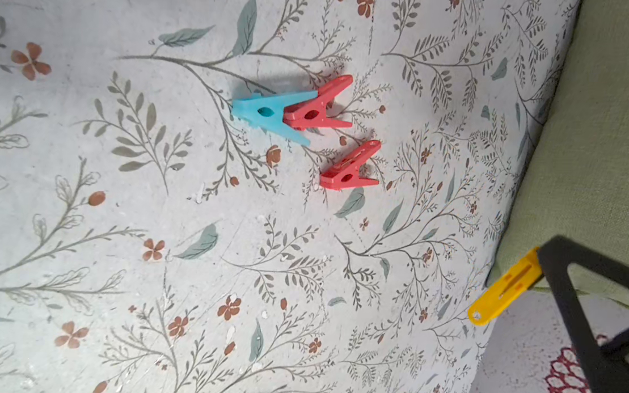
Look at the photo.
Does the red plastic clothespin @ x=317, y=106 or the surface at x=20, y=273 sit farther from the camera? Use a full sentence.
Between the red plastic clothespin @ x=317, y=106 and the surface at x=20, y=273, the more distant from the lens is the red plastic clothespin @ x=317, y=106.

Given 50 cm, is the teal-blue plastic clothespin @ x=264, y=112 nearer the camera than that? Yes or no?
yes

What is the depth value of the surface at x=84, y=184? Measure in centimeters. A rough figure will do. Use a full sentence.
The distance from the camera to the surface at x=84, y=184 is 16 cm.

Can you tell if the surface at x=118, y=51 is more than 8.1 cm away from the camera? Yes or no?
yes

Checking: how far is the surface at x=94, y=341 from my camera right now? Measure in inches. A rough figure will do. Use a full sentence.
The surface at x=94, y=341 has a depth from the camera of 7 in.

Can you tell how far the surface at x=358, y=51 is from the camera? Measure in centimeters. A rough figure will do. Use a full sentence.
The surface at x=358, y=51 appears at a camera distance of 27 cm.

